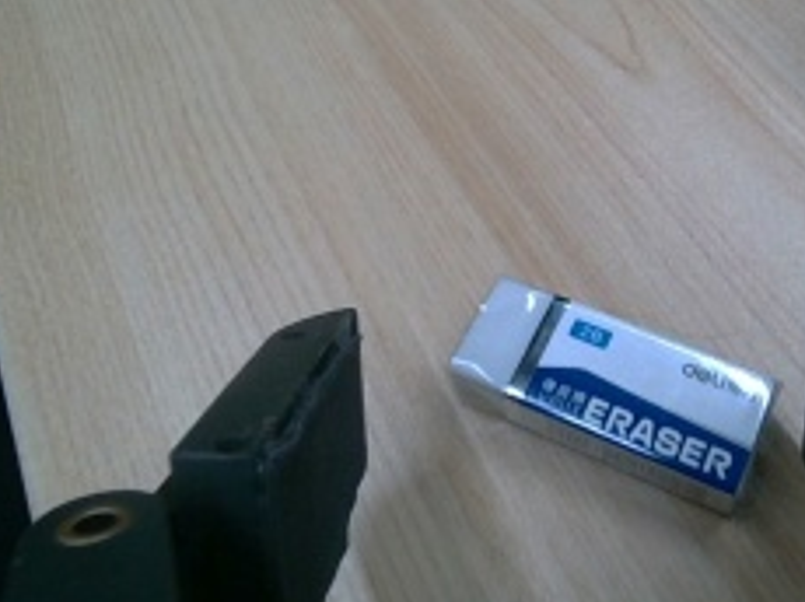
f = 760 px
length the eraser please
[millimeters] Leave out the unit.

41

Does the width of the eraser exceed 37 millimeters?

No.

